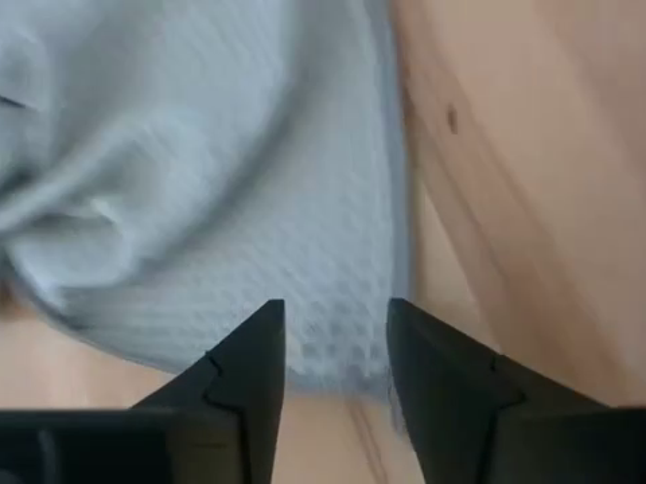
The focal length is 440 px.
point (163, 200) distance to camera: 0.15 metres.
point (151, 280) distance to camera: 0.16 metres.
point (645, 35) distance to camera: 0.11 metres.
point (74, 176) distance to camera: 0.16 metres.
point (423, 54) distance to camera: 0.14 metres.
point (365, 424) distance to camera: 0.13 metres.
